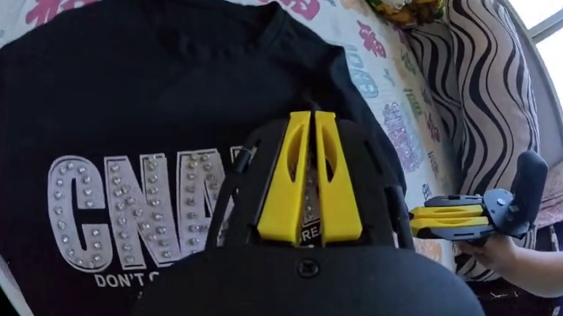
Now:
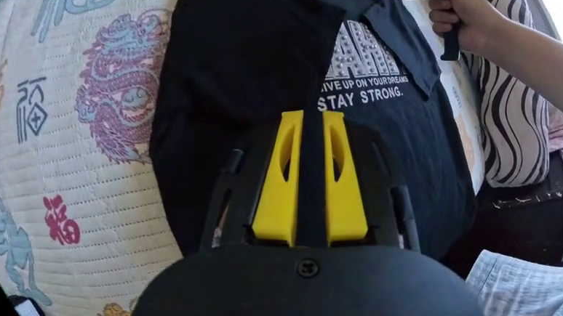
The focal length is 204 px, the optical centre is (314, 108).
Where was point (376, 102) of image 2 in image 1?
hidden
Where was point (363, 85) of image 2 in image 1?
hidden
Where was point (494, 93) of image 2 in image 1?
[480, 178]
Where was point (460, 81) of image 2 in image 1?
[439, 165]
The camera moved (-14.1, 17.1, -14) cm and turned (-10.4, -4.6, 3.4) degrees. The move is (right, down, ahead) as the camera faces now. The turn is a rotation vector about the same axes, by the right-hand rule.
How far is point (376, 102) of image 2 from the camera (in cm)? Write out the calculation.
In image 1: hidden, so can't triangulate
Depth by eye ≈ 34.4 cm
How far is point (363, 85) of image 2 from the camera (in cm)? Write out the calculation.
In image 1: hidden, so can't triangulate
Depth by eye ≈ 34.0 cm
